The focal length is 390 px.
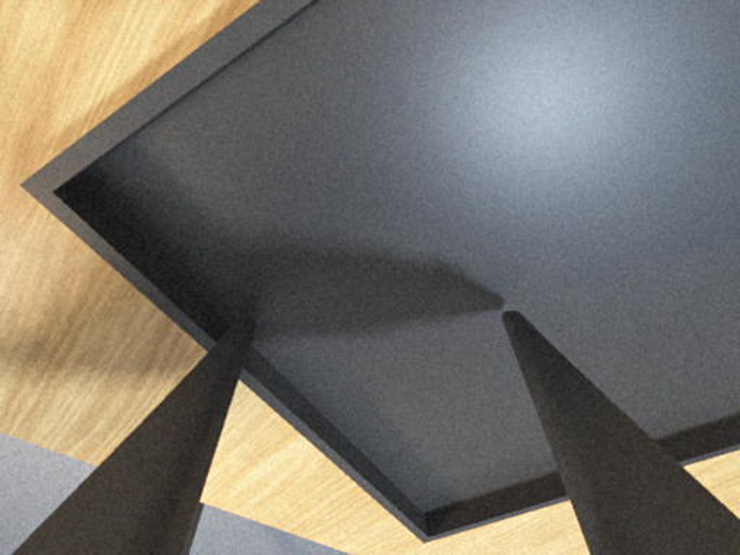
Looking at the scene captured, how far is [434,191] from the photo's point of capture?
0.299ft

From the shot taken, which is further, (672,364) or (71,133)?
(672,364)

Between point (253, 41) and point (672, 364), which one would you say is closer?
point (253, 41)

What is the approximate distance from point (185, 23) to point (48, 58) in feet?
0.095

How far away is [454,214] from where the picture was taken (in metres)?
0.095

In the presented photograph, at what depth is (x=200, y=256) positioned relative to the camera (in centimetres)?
9.8

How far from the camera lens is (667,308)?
11.3cm

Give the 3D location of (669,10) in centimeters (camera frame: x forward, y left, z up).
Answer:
(7.3, -5.7, 5.1)

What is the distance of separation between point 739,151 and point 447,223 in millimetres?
68

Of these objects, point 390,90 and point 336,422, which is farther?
point 336,422

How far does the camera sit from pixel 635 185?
0.092 m

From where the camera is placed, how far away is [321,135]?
0.083 metres

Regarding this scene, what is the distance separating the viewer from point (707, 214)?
3.83 inches

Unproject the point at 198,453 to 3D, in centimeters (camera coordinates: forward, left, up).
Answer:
(7.2, 3.2, -3.3)

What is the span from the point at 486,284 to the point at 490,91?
0.049 m

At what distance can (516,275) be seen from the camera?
0.105 m

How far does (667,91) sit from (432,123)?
0.162ft
